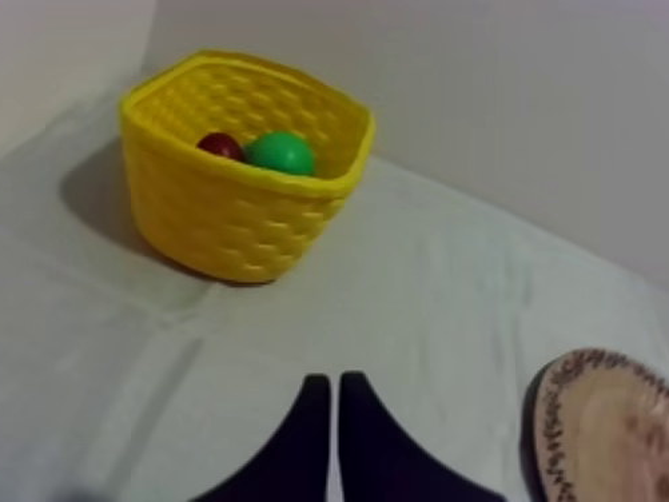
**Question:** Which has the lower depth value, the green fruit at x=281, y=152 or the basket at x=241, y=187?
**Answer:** The basket is closer to the camera.

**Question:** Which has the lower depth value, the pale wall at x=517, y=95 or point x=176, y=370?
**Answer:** Point x=176, y=370 is closer to the camera.

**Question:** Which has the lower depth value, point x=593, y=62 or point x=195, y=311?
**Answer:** Point x=195, y=311 is closer to the camera.

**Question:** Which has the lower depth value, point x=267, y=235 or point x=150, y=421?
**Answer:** Point x=150, y=421 is closer to the camera.

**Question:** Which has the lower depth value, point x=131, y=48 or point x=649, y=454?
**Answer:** Point x=649, y=454 is closer to the camera.

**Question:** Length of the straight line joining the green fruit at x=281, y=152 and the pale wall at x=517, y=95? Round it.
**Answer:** Around 33 cm, point to point.

